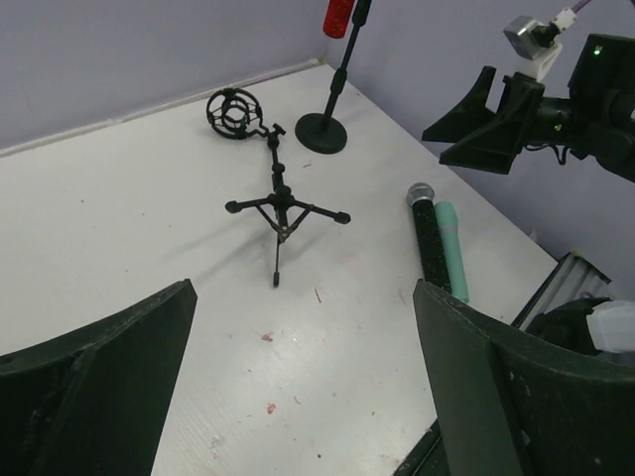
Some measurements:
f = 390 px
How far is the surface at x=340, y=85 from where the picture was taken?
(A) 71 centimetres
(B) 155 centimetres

(A) 71 centimetres

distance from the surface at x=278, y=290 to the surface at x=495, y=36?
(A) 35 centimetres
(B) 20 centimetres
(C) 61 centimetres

(C) 61 centimetres

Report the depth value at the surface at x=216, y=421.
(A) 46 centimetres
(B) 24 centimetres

(A) 46 centimetres

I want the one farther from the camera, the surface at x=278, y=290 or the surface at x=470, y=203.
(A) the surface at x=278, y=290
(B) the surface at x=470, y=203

(B) the surface at x=470, y=203

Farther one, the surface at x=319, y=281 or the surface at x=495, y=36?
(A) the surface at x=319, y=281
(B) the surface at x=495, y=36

(B) the surface at x=495, y=36

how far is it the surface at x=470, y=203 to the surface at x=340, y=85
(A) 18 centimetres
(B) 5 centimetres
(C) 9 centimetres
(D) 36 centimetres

(D) 36 centimetres

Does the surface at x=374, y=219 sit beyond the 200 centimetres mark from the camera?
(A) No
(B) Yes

(A) No

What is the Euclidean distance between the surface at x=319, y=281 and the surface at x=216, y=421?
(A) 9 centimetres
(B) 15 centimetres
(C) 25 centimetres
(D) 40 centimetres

(C) 25 centimetres

